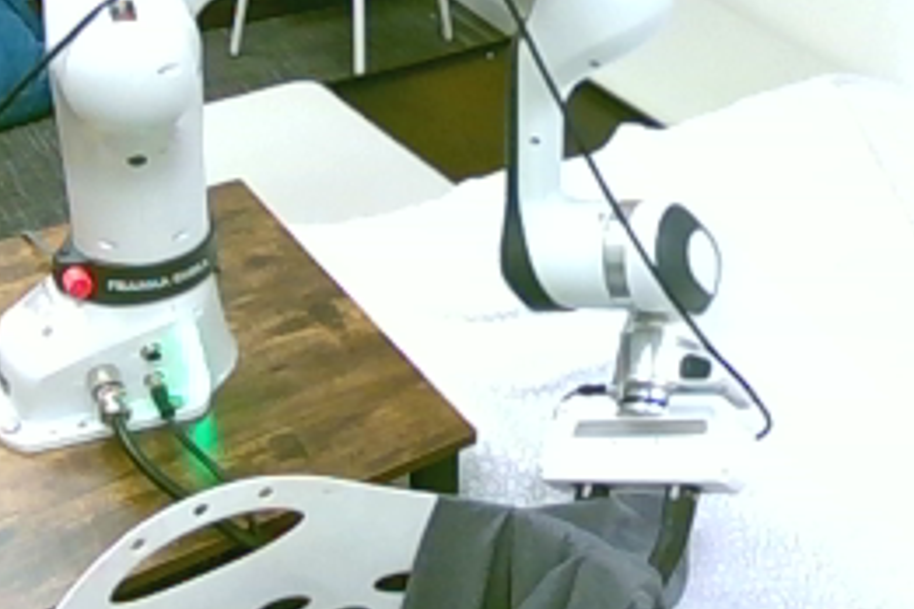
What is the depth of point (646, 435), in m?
1.17
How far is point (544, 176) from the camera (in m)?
1.17
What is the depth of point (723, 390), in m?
1.14
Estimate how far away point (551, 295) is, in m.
1.17
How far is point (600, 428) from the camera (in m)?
1.20
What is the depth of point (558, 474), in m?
1.20
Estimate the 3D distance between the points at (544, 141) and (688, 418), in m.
0.26
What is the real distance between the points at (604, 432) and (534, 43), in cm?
34.4
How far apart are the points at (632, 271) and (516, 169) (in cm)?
13.2
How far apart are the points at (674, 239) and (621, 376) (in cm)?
13.7
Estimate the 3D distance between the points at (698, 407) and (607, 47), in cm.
30.9
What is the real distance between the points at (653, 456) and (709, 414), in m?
0.06
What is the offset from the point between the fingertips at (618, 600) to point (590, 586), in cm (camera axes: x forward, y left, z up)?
2.8, 2.3, 0.4
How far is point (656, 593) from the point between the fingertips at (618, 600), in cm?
4.3
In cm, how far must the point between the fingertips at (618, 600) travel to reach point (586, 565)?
4.4
